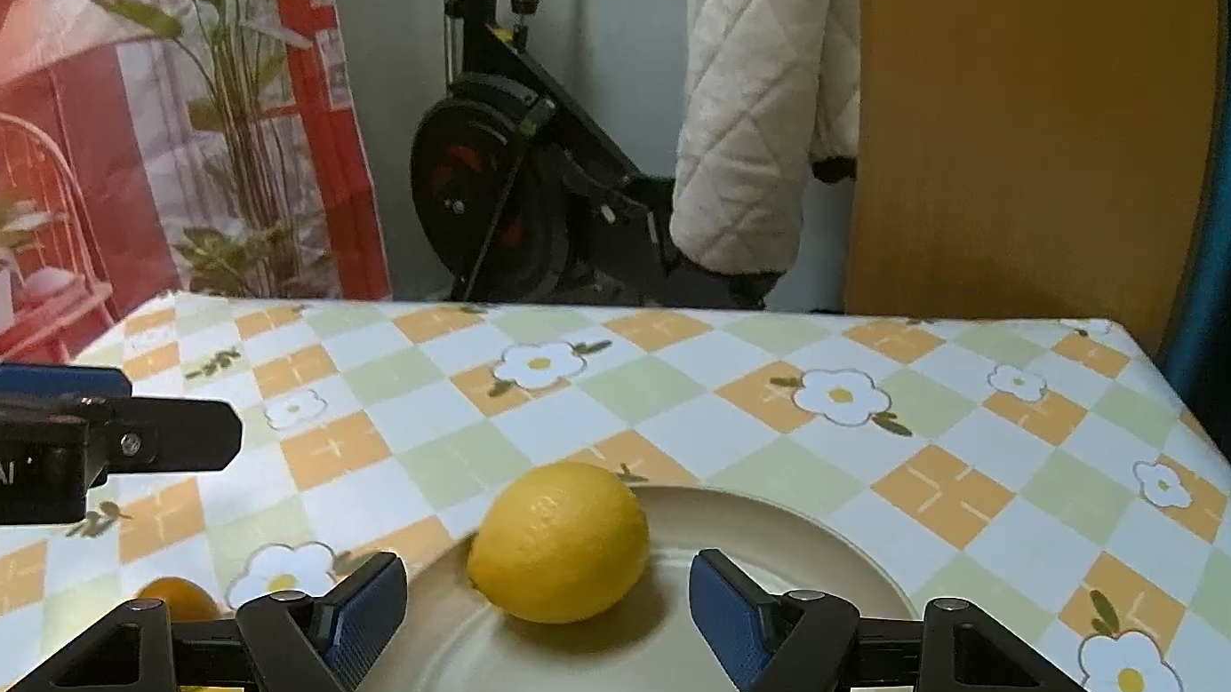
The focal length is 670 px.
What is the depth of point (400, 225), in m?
1.522
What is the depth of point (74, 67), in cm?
65.9
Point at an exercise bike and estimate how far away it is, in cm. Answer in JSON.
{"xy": [531, 205], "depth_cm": 120.6}
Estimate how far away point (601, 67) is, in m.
1.271
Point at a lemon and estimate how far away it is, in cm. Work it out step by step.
Position in the image: (561, 542)
Edge pixels: (499, 608), (624, 483)
Apparent size = sqrt((624 - 499)^2 + (608 - 483)^2) = 177 px
True size: about 6.1 cm
Distance = focal length * true size / apparent size = 670 * 6.1 / 177 = 23.1 cm
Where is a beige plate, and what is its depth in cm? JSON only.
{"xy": [467, 674], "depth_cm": 22.6}
